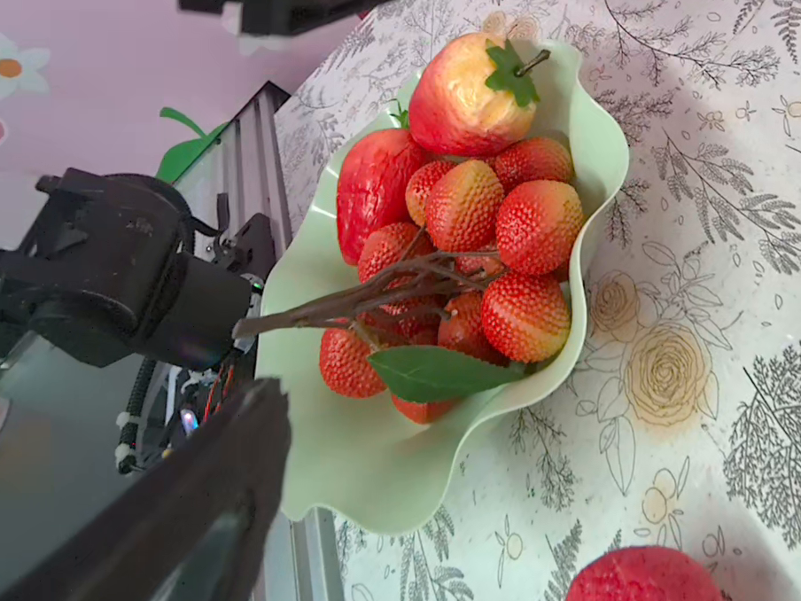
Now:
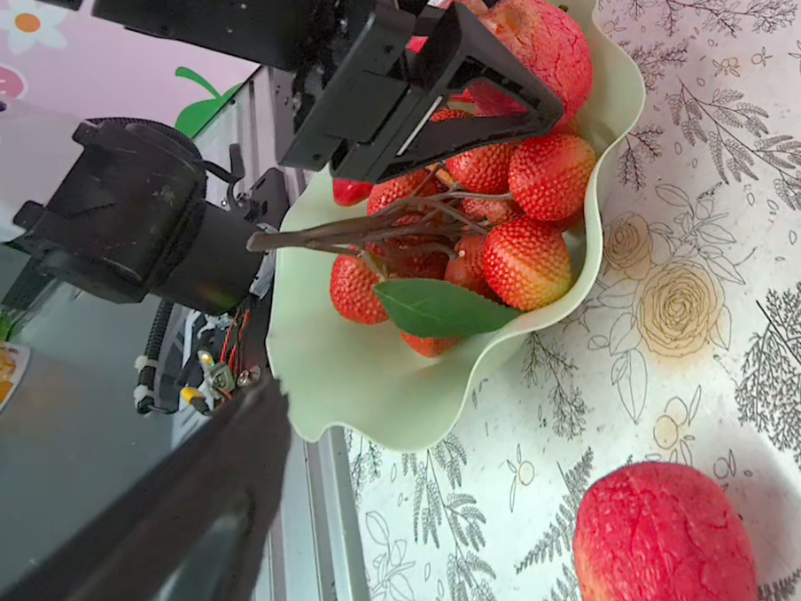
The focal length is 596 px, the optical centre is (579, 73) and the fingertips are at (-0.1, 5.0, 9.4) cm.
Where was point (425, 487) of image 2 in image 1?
[412, 560]
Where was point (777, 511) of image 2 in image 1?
[766, 593]
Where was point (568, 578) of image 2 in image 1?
out of view
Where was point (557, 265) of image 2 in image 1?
[556, 317]
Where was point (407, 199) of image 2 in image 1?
[397, 263]
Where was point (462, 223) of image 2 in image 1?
[455, 281]
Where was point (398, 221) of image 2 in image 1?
[389, 285]
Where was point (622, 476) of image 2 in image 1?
[609, 564]
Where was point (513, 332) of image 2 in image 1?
[504, 399]
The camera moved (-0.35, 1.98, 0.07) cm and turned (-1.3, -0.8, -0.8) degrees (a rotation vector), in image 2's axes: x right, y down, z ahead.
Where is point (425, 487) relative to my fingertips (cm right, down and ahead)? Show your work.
In image 1: (412, 560)
Lens distortion: small, but non-square pixels can throw off triangulation
Depth ≈ 27.4 cm
Right of the camera ≈ -7.1 cm
Down from the camera ≈ 17.9 cm
From the fingertips = (right, down, depth) - fingertips = (-7.1, 17.9, 27.4) - (-0.1, 5.0, 9.4) = (-7.0, 12.9, 18.0) cm
Between the fingers? no
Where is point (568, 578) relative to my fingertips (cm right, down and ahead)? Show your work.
In image 1: out of view, so can't triangulate
Depth ≈ 22.0 cm
Right of the camera ≈ -0.4 cm
Down from the camera ≈ 17.5 cm
From the fingertips = (right, down, depth) - fingertips = (-0.4, 17.5, 22.0) - (-0.1, 5.0, 9.4) = (-0.3, 12.5, 12.6) cm
Between the fingers? no
